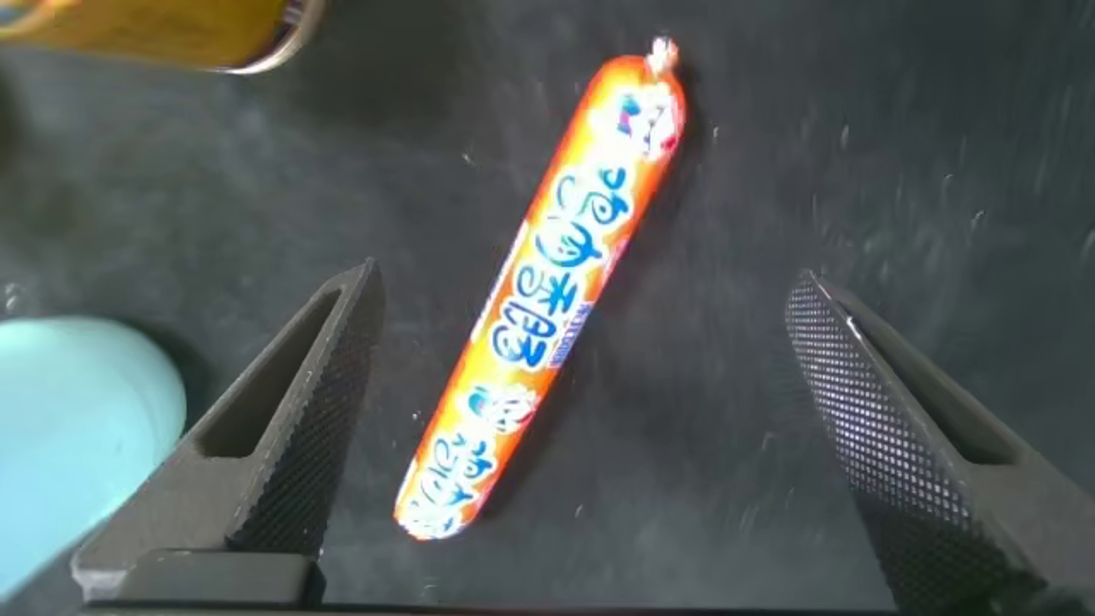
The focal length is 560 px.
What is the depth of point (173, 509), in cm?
7.2
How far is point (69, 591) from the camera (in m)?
0.25
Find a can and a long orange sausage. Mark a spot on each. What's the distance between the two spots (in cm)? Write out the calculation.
Can: pixel (214, 35), depth ≈ 13.4 cm
Long orange sausage: pixel (606, 170), depth ≈ 13.9 cm
Offset across the image ≈ 10.1 cm
Depth offset = 13.9 - 13.4 = 0.5 cm
Straight-line distance = √(offset across the image² + depth offset²) = √(10.1² + 0.5²) = 10.1 cm
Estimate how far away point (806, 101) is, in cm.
14.9
